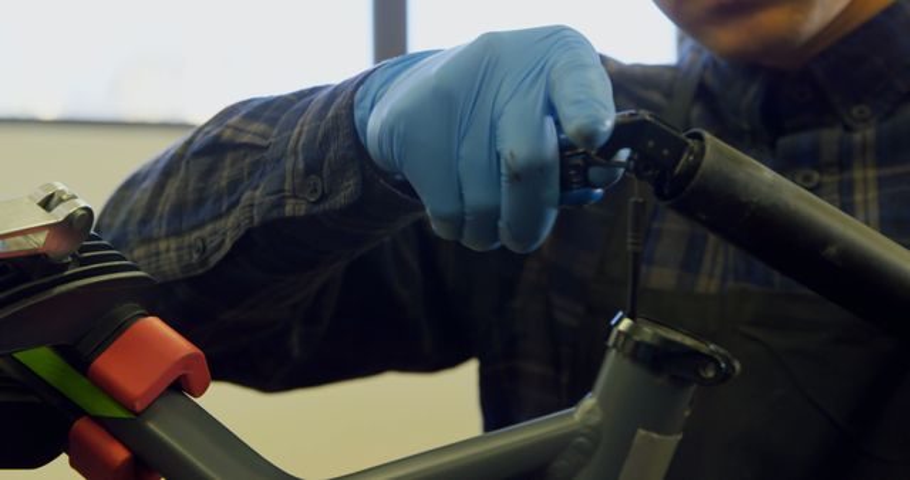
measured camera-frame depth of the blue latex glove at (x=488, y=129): 29.1 inches.
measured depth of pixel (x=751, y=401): 36.0 inches.
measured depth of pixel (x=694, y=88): 40.5 inches.
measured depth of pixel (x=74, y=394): 24.4 inches.
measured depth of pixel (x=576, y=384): 39.1 inches.
